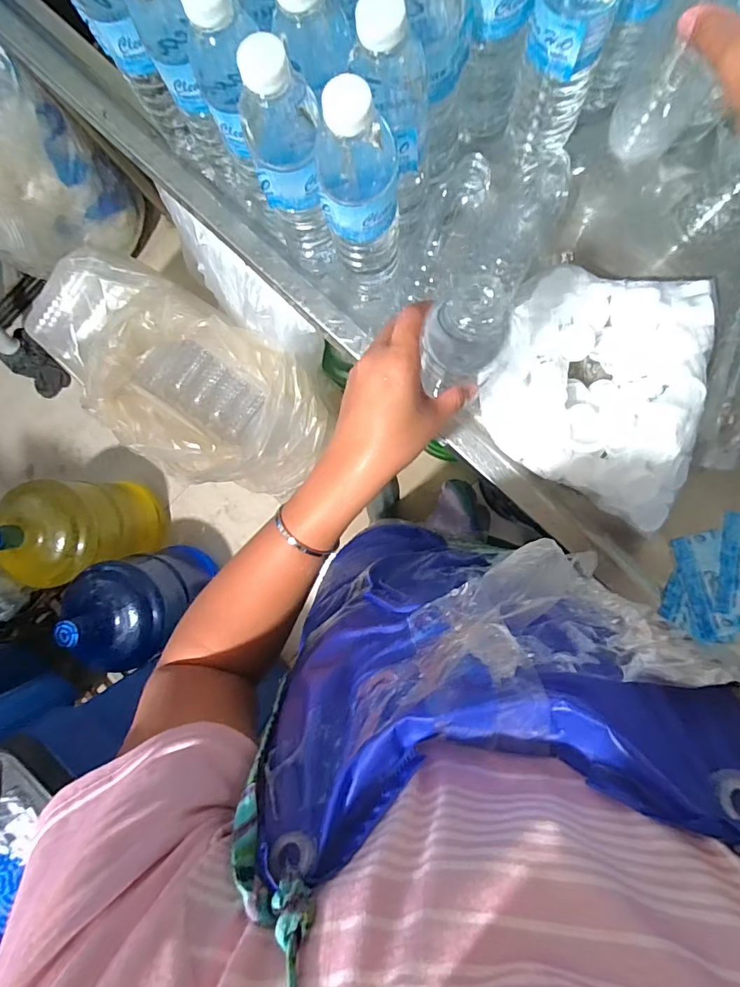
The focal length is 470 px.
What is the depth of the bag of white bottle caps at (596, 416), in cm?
43.5
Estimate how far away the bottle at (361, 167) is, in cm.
37.9
